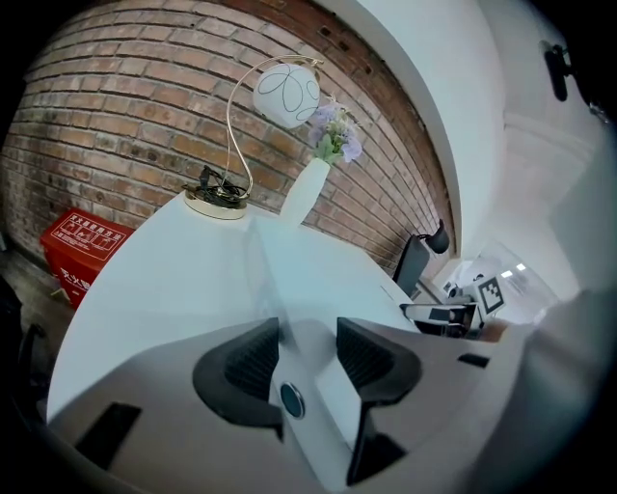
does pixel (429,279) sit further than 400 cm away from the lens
no
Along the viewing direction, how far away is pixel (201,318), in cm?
Roughly 11.6 cm from the viewpoint.
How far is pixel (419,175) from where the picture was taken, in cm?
About 64.1 cm.
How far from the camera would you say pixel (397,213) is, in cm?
Roughly 74.7 cm.
